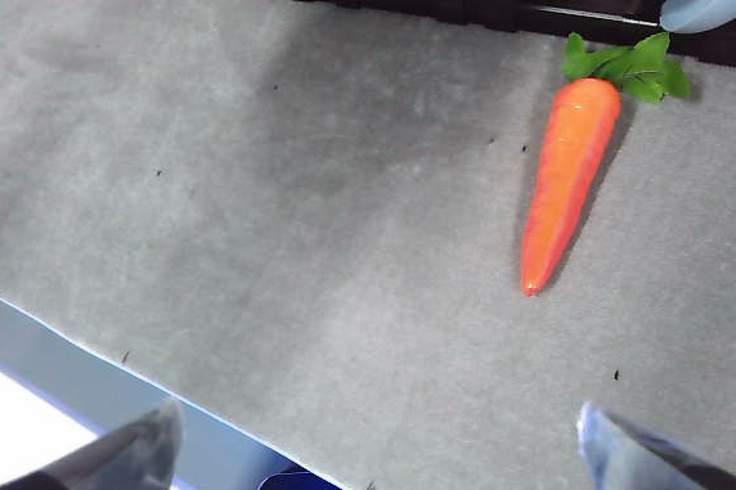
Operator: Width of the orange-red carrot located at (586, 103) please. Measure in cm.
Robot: 3.2 centimetres
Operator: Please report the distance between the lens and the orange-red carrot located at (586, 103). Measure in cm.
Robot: 35.4 centimetres
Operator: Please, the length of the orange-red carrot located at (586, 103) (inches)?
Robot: 5.2 inches
